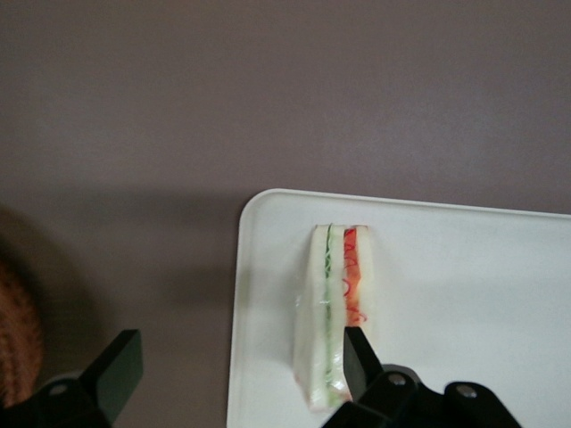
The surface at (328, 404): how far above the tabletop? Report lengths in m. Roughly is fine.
Relative to the tabletop, the height of the surface at (328, 404) is 0.10 m.
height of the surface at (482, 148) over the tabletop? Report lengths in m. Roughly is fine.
Relative to the tabletop, the height of the surface at (482, 148) is 0.00 m.
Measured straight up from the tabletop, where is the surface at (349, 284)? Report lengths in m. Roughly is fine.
Measured up from the tabletop, the surface at (349, 284) is at 0.04 m.
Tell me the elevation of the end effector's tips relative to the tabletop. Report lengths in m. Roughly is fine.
The fingertips are 0.16 m off the tabletop.
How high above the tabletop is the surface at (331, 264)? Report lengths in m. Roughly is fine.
The surface at (331, 264) is 0.03 m above the tabletop.
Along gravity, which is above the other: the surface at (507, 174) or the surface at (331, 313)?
Of the surface at (507, 174) and the surface at (331, 313), the surface at (331, 313) is higher.
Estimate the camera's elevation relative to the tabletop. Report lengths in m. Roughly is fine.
The camera is 0.32 m above the tabletop.
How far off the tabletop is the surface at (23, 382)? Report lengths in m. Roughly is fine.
Relative to the tabletop, the height of the surface at (23, 382) is 0.06 m.
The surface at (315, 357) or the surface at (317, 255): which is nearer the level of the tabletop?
Of the surface at (315, 357) and the surface at (317, 255), the surface at (317, 255) is lower.
